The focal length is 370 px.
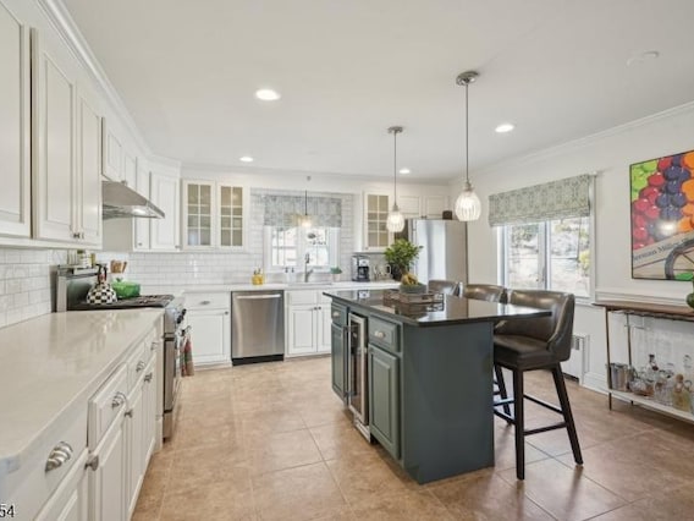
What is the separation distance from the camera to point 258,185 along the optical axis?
16.1 ft

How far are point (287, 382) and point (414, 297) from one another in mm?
1971

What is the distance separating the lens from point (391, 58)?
7.25 ft

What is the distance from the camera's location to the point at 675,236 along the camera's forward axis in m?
3.04

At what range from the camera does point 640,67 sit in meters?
2.37

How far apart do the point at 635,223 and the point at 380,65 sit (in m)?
2.70

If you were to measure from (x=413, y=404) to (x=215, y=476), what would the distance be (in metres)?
1.25

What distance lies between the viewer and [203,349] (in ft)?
13.9

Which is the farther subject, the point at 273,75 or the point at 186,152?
the point at 186,152

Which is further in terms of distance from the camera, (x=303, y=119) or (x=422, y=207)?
(x=422, y=207)

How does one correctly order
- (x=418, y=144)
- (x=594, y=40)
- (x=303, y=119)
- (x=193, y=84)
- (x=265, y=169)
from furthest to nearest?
1. (x=265, y=169)
2. (x=418, y=144)
3. (x=303, y=119)
4. (x=193, y=84)
5. (x=594, y=40)

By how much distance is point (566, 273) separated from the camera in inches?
160

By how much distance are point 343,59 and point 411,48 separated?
396 mm

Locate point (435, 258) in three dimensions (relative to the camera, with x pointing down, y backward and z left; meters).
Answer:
(-0.03, -5.24, -1.24)

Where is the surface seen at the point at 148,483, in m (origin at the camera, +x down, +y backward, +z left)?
(1.27, -2.10, 1.13)

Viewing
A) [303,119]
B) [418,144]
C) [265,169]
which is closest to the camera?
[303,119]

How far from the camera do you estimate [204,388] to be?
12.0 feet

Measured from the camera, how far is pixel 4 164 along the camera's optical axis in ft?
4.18

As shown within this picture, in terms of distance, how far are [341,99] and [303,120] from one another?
20.6 inches

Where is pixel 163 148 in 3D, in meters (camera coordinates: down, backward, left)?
(-1.20, -3.95, 1.98)

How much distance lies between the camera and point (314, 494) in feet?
6.63

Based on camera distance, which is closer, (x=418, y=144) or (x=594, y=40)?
(x=594, y=40)

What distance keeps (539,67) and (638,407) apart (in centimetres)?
288
